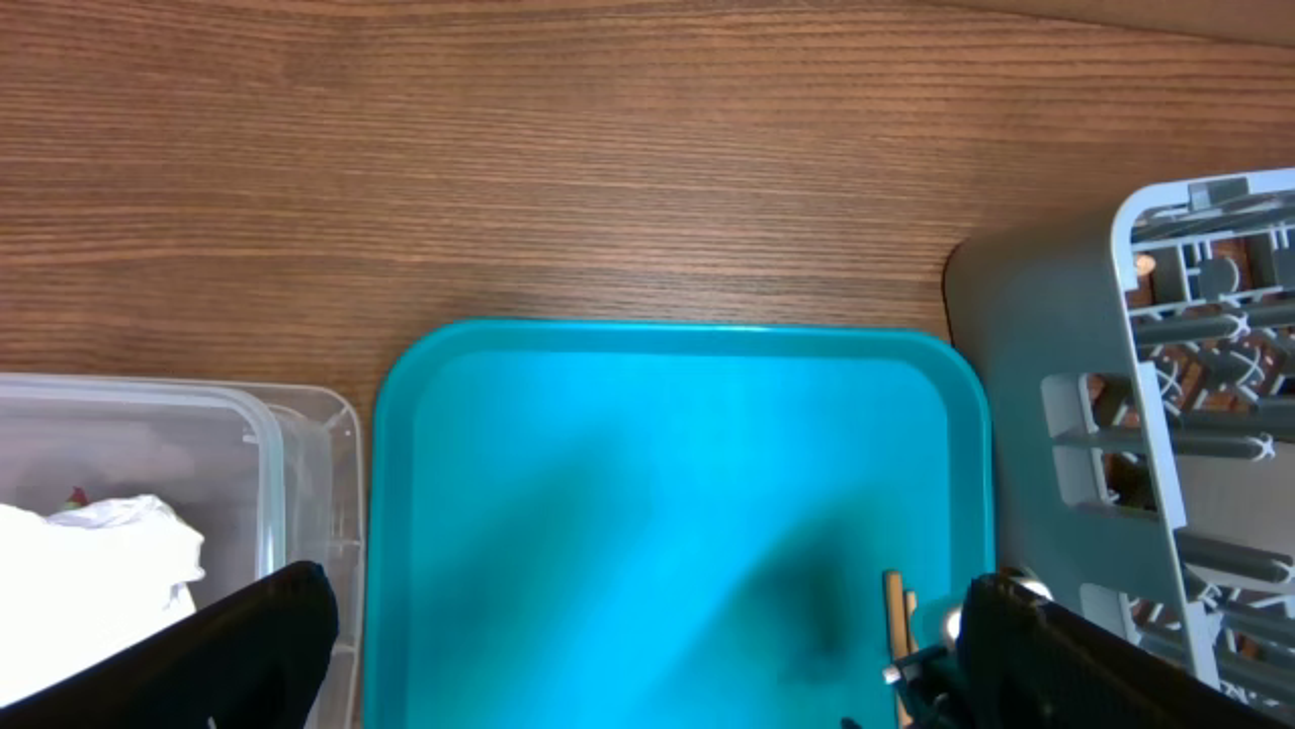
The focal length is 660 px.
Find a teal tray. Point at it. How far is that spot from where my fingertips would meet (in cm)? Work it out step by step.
Where the fingertips would meet: pixel (642, 598), depth ≈ 9.5 cm
Teal tray: pixel (658, 484), depth ≈ 32.1 cm
Ahead = object depth − fingertip depth = 32.1 − 9.5 = 22.6 cm
Right of the fingertips ≈ 0.5 cm
Down from the fingertips ≈ 2.5 cm
Distance = √(ahead² + right² + down²) = √(22.6² + 0.5² + 2.5²) = 22.7 cm
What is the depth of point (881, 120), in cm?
35.8
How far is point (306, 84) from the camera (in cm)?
31.1
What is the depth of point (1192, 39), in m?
0.395
